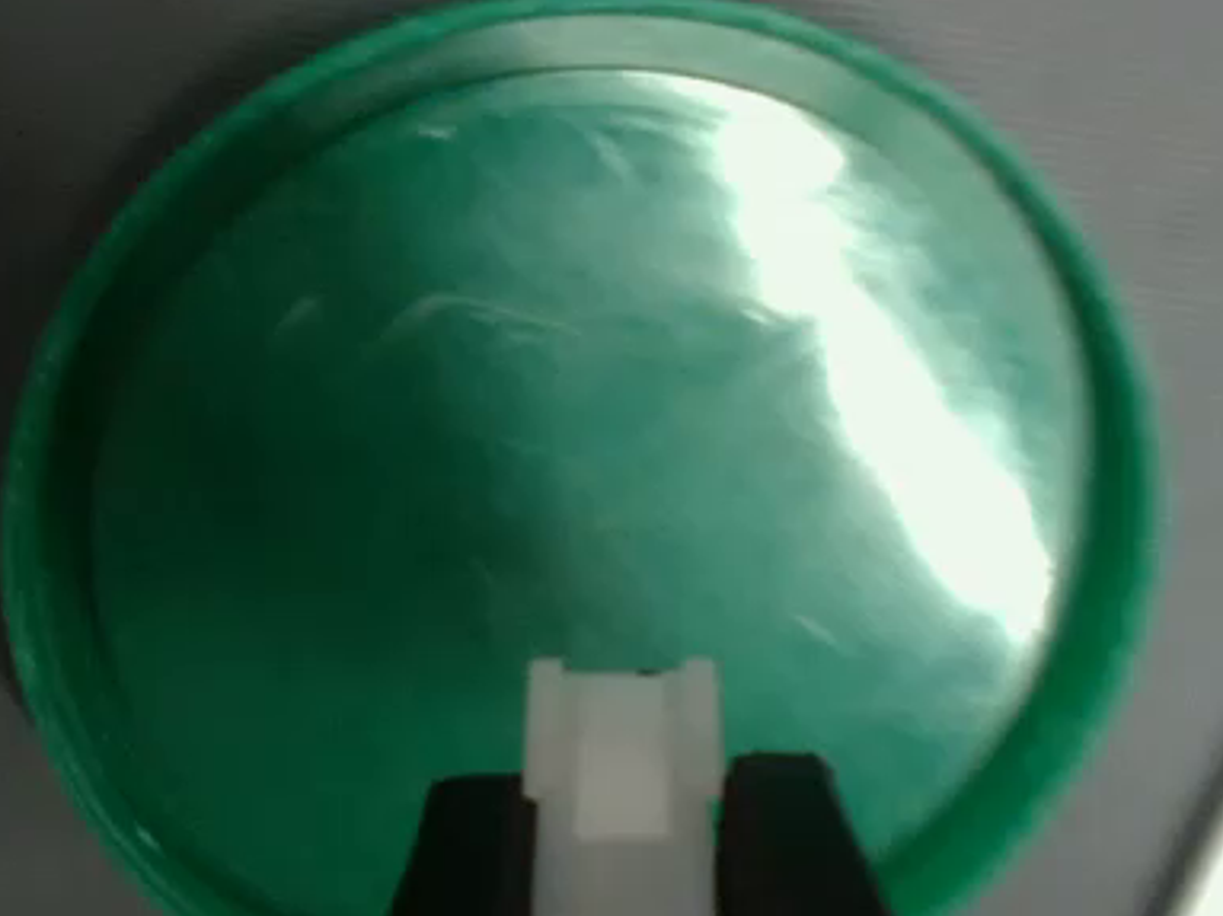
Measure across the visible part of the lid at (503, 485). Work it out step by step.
True size ~ 8.5 cm
Endpoints: (2, 552), (1138, 402)
Size in the image = sqrt((1138 - 2)**2 + (552 - 402)**2) = 1146 px
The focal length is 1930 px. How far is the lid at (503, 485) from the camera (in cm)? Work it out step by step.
Distance from the camera = focal length * true size / size in the image = 1930 * 8.5 / 1146 = 14.3 cm
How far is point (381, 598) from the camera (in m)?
0.149
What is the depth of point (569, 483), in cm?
14.6
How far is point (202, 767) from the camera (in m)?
0.153
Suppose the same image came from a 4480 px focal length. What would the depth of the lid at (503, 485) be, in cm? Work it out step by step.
Distance from the camera = focal length * true size / size in the image = 4480 * 8.5 / 1146 = 33.2 cm
